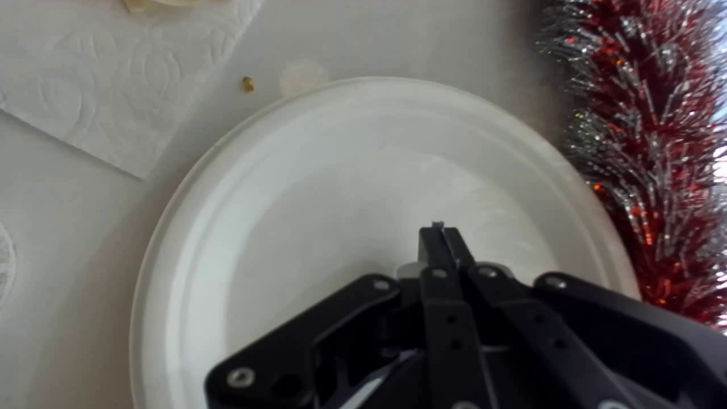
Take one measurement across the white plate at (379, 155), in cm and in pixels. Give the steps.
Actual size ≈ 20.1 cm
Opposite edges: (139, 278), (570, 167)
Size in pixels = sqrt((570 - 139)^2 + (278 - 167)^2) = 445 px
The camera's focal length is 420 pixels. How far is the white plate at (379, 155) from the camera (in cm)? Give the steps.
Distance from the camera = focal length * actual size / size in pixels = 420 * 20.1 / 445 = 19.0 cm
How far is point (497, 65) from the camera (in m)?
0.23
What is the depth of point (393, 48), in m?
0.22
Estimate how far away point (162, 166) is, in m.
0.19
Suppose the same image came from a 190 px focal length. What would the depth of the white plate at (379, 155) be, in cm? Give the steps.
Distance from the camera = focal length * actual size / size in pixels = 190 * 20.1 / 445 = 8.6 cm
